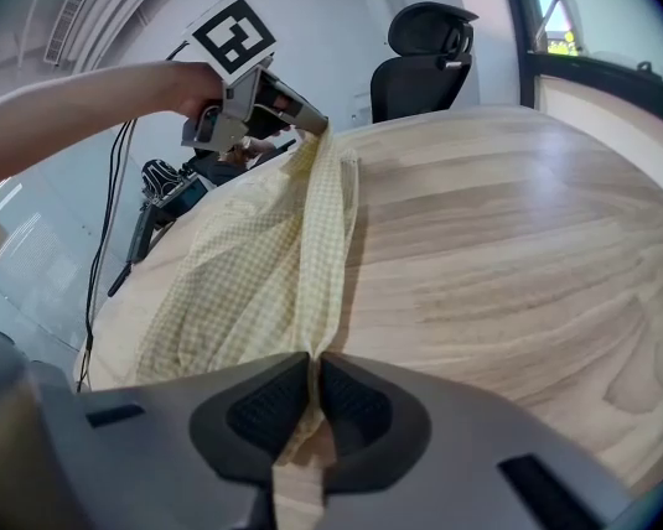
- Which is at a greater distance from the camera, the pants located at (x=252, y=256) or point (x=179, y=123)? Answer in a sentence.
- When the pants located at (x=252, y=256) and point (x=179, y=123) are compared by camera distance, the farther is point (x=179, y=123).
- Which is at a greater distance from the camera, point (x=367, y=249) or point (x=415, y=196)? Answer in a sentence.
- When point (x=367, y=249) and point (x=415, y=196) are compared by camera distance, the farther is point (x=415, y=196).
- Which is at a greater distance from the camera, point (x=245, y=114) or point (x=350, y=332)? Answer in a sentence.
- When point (x=245, y=114) and point (x=350, y=332) are compared by camera distance, the farther is point (x=245, y=114).
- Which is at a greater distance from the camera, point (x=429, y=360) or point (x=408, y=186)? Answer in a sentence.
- When point (x=429, y=360) and point (x=408, y=186) are compared by camera distance, the farther is point (x=408, y=186).
